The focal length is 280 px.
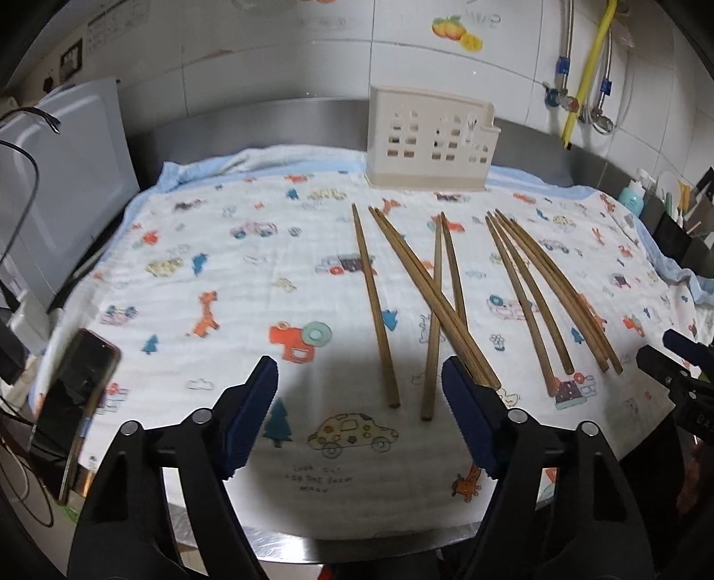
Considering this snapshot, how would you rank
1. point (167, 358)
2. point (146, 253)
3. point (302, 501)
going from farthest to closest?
point (146, 253), point (167, 358), point (302, 501)

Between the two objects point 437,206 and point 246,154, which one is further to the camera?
point 246,154

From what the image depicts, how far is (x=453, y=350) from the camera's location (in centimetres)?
19.0

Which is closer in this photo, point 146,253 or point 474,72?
point 146,253

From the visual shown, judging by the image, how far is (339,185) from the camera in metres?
0.36

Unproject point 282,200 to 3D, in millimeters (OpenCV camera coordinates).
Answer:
(-100, -113, 330)

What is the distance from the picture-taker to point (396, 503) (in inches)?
4.57

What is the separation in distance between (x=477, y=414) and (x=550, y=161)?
64.0 cm

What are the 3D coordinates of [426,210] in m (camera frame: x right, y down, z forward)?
(0.083, -0.098, 0.329)

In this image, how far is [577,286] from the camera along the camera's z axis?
0.810ft

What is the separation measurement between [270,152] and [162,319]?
1.056ft

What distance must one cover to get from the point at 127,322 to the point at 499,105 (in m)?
0.66

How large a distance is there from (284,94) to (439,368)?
465 millimetres

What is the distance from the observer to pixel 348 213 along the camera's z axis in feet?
1.03

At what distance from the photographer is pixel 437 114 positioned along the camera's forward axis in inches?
11.42

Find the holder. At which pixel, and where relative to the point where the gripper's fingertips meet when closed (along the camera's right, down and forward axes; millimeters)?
[431, 138], offset (94, -232, 186)

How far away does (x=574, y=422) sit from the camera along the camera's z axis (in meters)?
0.14

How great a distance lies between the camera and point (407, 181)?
1.186ft
